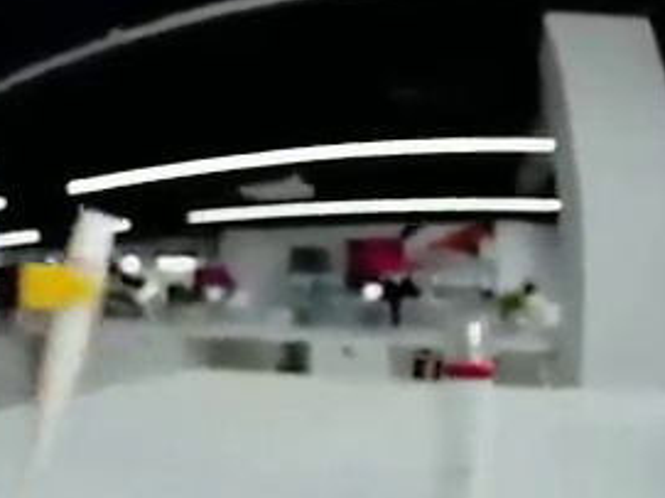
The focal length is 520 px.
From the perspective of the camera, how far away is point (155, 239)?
16.036ft

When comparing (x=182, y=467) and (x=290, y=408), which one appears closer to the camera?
(x=182, y=467)

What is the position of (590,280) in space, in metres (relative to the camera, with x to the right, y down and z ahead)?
(1.471, 0.106, 2.678)

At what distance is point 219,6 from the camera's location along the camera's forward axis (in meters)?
2.843

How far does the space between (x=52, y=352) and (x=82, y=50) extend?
3396 mm

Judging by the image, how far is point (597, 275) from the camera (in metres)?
2.666

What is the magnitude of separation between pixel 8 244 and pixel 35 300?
16.589 ft

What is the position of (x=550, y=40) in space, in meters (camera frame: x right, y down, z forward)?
(1.413, -1.270, 2.814)

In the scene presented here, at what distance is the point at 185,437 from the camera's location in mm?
634

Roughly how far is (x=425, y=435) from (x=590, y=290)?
236.2 cm

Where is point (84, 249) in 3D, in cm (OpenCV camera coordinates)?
(-15.4, -0.3, 30.2)

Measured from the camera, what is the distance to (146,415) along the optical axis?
752 mm

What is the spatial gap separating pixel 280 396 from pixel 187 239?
4.089m

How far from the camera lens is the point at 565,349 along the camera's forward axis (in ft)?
9.471

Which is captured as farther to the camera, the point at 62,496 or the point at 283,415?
the point at 283,415

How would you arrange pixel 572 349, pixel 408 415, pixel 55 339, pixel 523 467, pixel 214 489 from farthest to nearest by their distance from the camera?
1. pixel 572 349
2. pixel 408 415
3. pixel 523 467
4. pixel 214 489
5. pixel 55 339

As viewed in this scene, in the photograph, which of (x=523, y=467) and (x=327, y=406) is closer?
(x=523, y=467)

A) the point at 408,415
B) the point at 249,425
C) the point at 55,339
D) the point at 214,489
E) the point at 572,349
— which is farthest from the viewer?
the point at 572,349

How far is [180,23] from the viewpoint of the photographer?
9.542ft

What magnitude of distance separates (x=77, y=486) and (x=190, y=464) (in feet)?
0.456

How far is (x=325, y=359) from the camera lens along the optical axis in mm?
2554

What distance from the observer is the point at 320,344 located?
2.567 meters

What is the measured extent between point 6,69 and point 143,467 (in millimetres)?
3795
